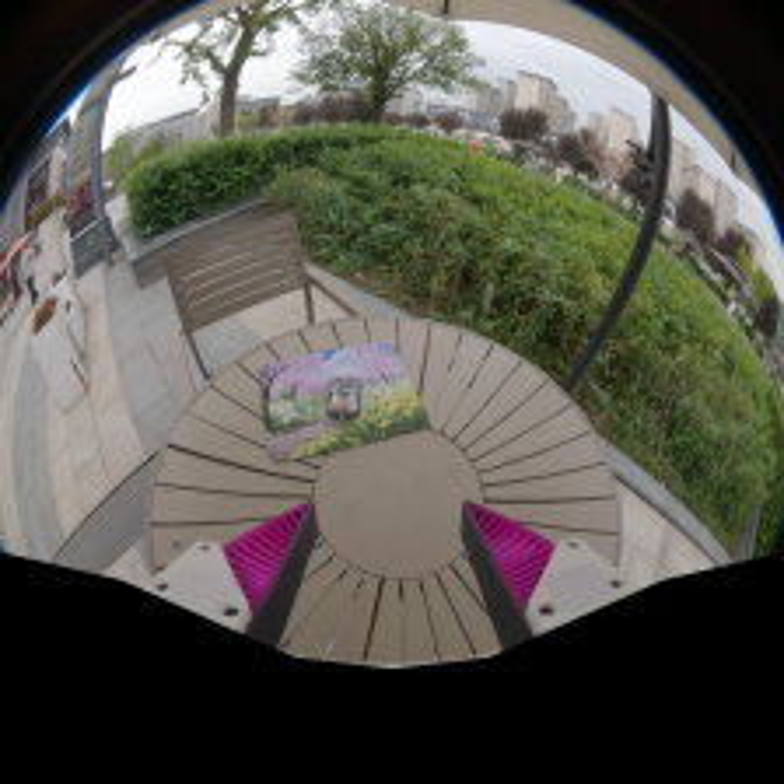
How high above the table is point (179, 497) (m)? 0.000 meters
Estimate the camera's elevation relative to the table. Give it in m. 0.424 meters
